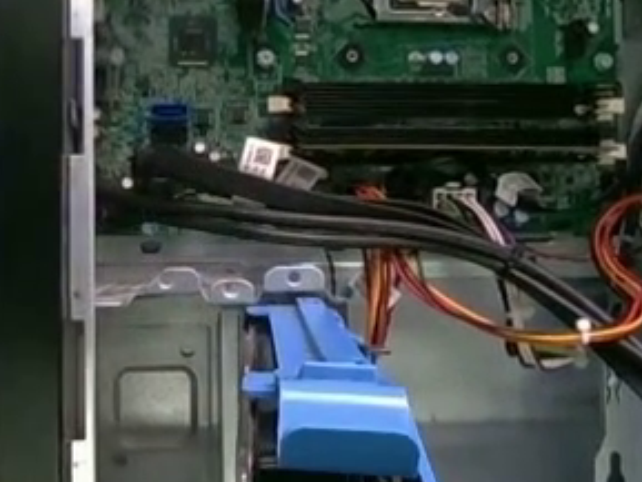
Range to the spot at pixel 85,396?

0.234 metres

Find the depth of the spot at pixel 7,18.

0.224 metres

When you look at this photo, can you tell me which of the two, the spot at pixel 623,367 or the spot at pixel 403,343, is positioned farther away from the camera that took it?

The spot at pixel 403,343

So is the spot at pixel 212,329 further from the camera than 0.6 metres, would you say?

No

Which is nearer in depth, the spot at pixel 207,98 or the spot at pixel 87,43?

The spot at pixel 87,43

